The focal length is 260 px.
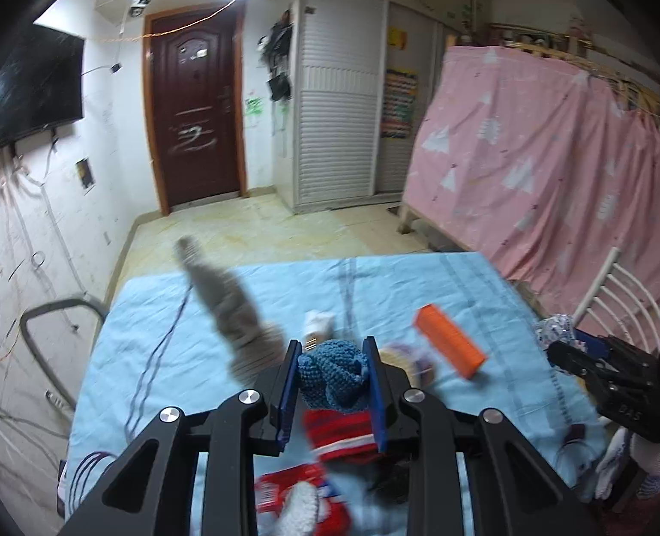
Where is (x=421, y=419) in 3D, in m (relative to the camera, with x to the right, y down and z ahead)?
(0.026, 0.043, 0.062)

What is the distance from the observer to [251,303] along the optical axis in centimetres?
17.8

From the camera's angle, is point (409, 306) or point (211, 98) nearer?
point (409, 306)

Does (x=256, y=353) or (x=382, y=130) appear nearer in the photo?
(x=256, y=353)

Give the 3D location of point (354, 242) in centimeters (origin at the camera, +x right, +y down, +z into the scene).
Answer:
(17.3, -17.9, 184.8)

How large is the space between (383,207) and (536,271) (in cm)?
155.3

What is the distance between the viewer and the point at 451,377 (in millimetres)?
222

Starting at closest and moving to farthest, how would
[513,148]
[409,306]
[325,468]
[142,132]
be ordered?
1. [325,468]
2. [409,306]
3. [513,148]
4. [142,132]

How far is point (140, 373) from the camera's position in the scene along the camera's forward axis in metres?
0.198

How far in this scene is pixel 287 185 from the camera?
2.140 m

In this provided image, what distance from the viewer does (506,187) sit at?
115.0 centimetres

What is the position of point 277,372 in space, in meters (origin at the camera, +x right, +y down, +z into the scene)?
(-0.019, 0.038, 0.089)

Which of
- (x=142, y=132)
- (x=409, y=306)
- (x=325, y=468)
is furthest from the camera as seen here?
(x=142, y=132)

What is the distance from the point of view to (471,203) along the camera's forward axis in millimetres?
1355

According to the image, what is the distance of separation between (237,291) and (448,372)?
208mm

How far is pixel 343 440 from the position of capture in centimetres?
14.7

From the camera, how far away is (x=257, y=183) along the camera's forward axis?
2.462m

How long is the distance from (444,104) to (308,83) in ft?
3.097

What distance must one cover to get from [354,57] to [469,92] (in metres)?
0.908

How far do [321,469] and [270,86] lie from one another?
6.683ft

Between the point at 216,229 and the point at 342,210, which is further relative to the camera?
the point at 342,210

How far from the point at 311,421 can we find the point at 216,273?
0.413ft

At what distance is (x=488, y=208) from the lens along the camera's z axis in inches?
49.79
